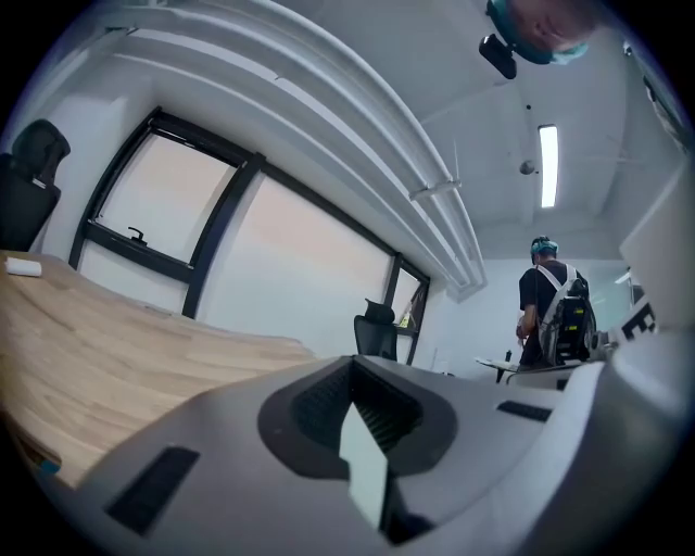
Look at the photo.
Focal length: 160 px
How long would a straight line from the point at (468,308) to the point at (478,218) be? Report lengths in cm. ~177.7 centimetres
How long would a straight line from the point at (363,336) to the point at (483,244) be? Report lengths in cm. ~312.3 centimetres
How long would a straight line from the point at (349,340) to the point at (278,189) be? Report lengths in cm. ~143.3 centimetres
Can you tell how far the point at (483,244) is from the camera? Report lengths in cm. ~260.5 centimetres
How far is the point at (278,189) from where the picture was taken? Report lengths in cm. ~108.7 centimetres
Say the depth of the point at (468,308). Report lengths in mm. ~2456 millimetres
